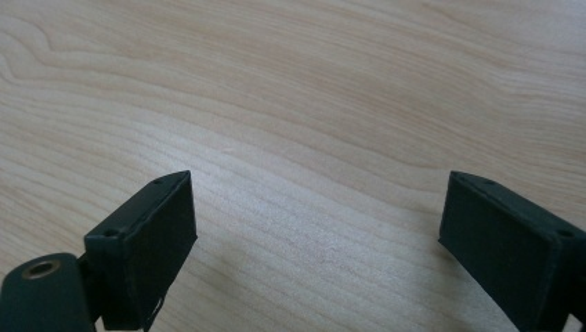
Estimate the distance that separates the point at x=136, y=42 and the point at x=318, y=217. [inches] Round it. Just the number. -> 6
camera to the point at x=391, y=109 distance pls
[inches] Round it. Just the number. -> 5
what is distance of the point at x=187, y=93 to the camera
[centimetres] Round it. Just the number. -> 15
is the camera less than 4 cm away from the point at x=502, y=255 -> no
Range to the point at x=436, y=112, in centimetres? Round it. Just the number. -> 13
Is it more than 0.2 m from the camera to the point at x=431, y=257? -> no
